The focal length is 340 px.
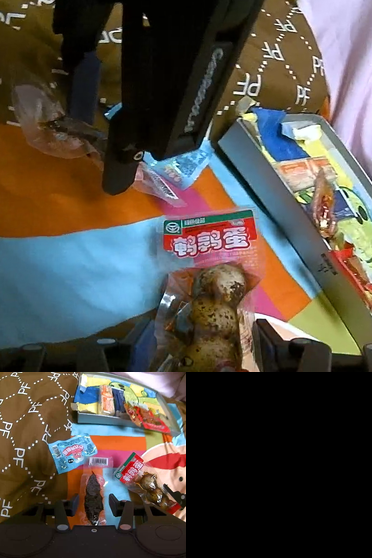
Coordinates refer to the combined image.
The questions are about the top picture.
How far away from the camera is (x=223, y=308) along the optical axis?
13.4cm

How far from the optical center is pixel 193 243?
187mm

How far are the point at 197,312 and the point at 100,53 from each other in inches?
8.89

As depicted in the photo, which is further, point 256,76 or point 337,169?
point 337,169

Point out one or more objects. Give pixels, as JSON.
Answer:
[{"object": "clear quail-egg packet", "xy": [215, 307]}]

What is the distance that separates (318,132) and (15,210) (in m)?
0.457

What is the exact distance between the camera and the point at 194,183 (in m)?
0.292

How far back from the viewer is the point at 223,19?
81 millimetres

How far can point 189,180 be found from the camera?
27.4cm

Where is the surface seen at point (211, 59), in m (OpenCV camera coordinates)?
(0.007, -0.037, 0.093)

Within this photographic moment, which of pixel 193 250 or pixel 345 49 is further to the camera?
pixel 345 49

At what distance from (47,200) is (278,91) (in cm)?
29.1

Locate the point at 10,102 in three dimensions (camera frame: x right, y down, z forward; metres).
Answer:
(-0.110, -0.057, 0.190)

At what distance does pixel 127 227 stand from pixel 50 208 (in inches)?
2.34

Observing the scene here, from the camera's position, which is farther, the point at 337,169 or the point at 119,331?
the point at 337,169

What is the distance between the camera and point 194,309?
0.134 meters

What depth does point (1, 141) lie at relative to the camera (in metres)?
0.178

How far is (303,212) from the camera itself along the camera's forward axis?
298 millimetres
